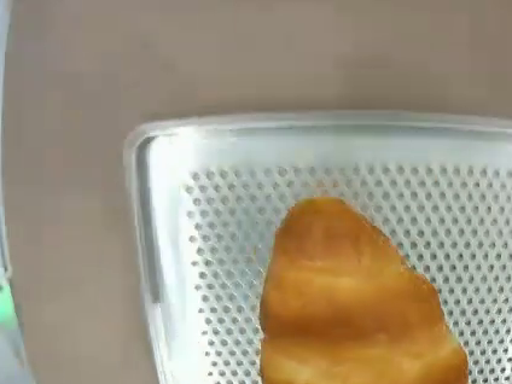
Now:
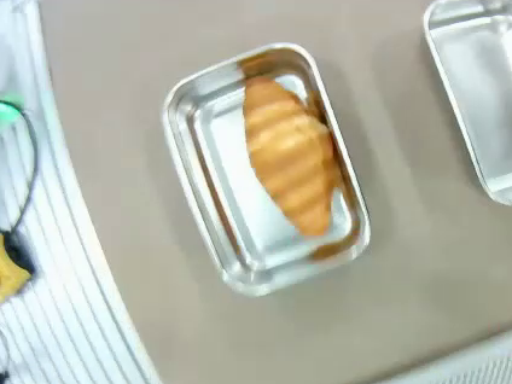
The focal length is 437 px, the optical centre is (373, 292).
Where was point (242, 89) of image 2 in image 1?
out of view
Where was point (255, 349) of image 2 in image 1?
[146, 9]
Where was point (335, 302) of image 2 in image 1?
out of view
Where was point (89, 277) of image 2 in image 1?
out of view
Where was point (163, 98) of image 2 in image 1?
out of view
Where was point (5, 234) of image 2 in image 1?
out of view
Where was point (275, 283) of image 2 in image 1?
out of view
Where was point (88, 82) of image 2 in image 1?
out of view
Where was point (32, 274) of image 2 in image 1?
out of view
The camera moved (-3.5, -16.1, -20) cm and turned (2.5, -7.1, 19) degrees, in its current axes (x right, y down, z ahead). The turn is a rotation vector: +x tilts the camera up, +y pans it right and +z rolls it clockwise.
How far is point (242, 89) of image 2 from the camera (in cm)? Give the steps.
Match in image 1: out of view, so can't triangulate
Depth by eye: about 34.5 cm
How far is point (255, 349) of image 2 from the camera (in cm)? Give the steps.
Match in image 1: (146, 9)
Lens distortion: too large to triangulate
Depth by eye: about 41.1 cm
